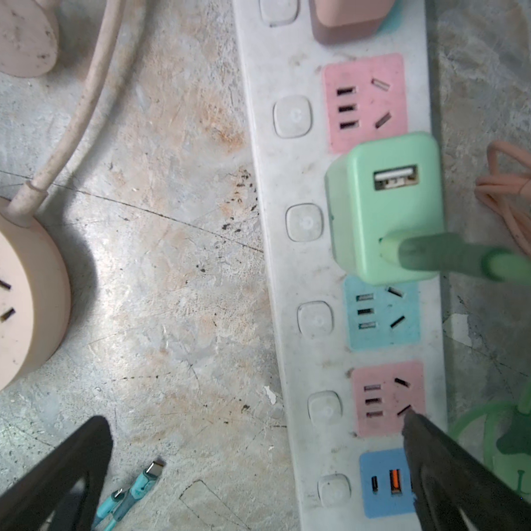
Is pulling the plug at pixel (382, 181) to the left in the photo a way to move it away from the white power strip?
No.
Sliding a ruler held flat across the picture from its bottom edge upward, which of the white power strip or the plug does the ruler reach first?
The plug.
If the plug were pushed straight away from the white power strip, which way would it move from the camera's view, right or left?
Right.
